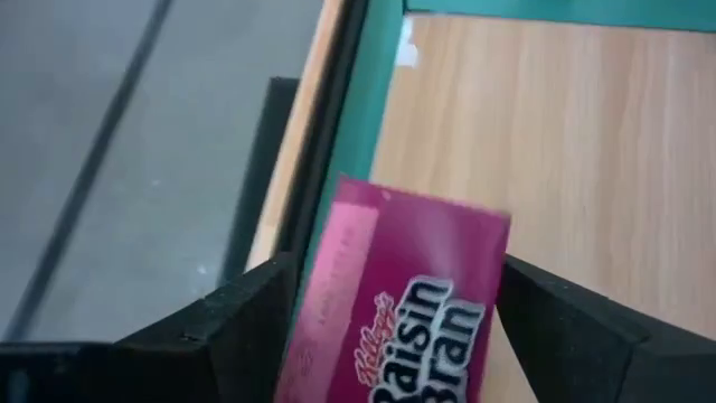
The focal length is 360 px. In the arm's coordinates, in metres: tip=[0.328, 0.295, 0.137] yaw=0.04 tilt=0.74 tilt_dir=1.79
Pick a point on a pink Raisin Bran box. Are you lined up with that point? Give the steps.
Pink Raisin Bran box: at (388, 346)
Where the gripper would land if lowered vertically: (394, 268)
Error right in the image: about 0.000 m
Error up in the image: about -0.023 m
Image right, in the arm's axes = (cos(yaw), sin(yaw)) = (cos(0.04), sin(0.04)) = (0.999, 0.040)
Image up, in the arm's axes = (-sin(yaw), cos(yaw)) = (-0.040, 0.999)
Move = error right * image right + error up * image up = 0.000 * (0.999, 0.040) + (-0.023) * (-0.040, 0.999) = (0.001, -0.023) m
Goal = tip + move = (0.328, 0.295) + (0.001, -0.023) = (0.329, 0.272) m
Distance to move = sqrt(0.001^2 + (-0.023)^2) = 0.023 m
Lined up (within 0.02 m)? 0.023 >= 0.02, so no
